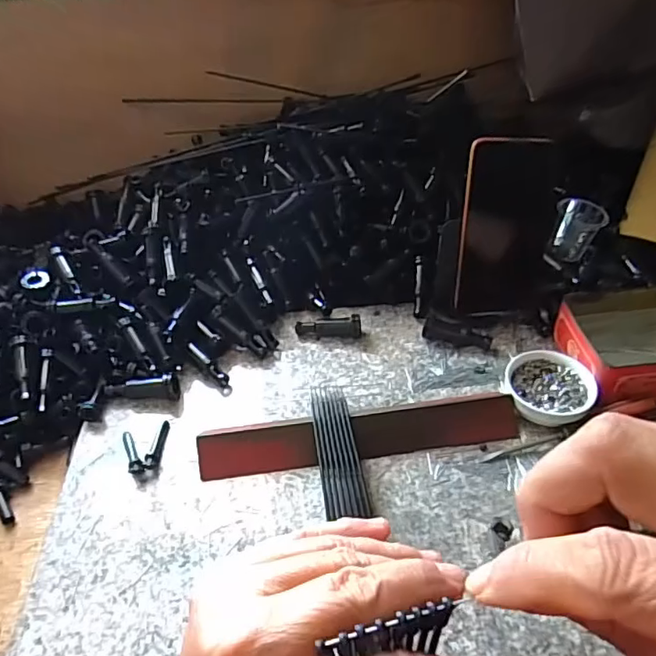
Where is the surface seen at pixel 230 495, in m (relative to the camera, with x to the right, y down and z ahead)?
(-0.077, 0.133, 0.436)

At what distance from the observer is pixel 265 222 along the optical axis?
0.610 meters

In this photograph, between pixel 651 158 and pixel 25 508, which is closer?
pixel 25 508

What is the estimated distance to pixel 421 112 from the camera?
0.654 m

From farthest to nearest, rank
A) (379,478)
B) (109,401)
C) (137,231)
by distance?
1. (137,231)
2. (109,401)
3. (379,478)

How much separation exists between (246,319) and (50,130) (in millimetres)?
531

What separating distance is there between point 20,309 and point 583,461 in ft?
1.794

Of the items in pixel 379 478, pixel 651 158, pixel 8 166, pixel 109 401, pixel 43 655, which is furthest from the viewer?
pixel 8 166

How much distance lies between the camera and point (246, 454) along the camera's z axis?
17.68 inches

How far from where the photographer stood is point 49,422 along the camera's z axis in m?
0.500

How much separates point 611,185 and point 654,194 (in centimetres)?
5.0

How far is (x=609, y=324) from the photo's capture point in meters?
0.573

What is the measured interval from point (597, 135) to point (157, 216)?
0.517m

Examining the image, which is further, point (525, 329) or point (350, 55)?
point (350, 55)

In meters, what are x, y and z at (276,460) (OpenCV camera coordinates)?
(-0.042, 0.108, 0.450)

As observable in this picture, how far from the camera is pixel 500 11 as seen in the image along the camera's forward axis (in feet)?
2.215

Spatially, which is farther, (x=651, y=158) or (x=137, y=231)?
(x=651, y=158)

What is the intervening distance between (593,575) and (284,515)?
1.030 feet

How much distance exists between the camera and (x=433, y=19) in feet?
2.251

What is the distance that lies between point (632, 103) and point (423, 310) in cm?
34.6

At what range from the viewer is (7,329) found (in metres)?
0.534

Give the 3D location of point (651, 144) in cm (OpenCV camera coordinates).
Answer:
(38.9, -22.1, 66.2)

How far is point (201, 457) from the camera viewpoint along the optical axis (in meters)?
0.445
